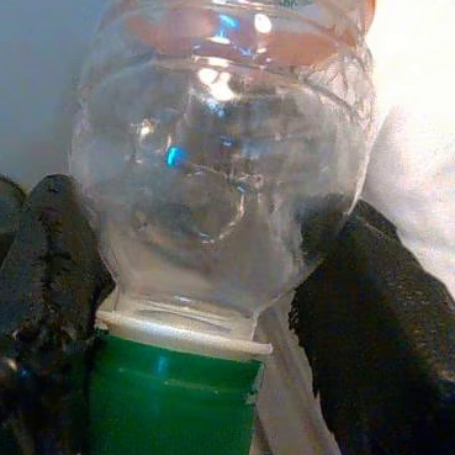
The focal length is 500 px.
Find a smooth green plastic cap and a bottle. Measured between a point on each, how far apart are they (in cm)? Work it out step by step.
Smooth green plastic cap: at (167, 409), depth ≈ 6.5 cm
Bottle: at (218, 154), depth ≈ 7.0 cm
Offset in the image plane ≈ 3.4 cm
Depth offset = 7.0 − 6.5 = 0.5 cm
Straight-line distance = √(offset in the image plane² + depth offset²) = √(3.4² + 0.5²) = 3.4 cm
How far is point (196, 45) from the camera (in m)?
0.07
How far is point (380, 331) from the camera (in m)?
0.07
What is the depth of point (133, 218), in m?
0.07
